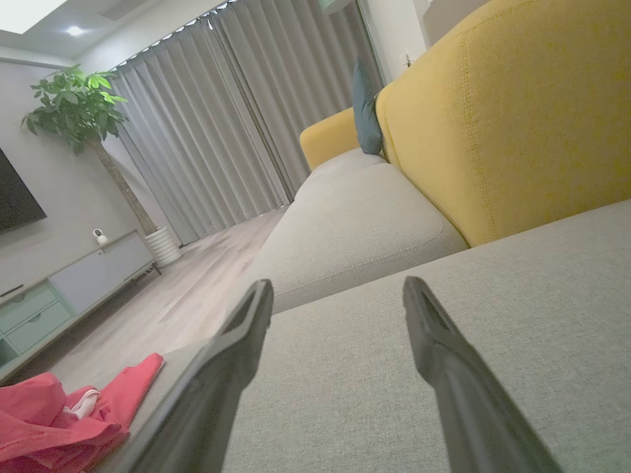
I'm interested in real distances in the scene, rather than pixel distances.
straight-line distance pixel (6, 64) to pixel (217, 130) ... 1.83 metres
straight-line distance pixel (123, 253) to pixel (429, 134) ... 2.89 metres
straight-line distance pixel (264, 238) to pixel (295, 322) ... 2.39 metres
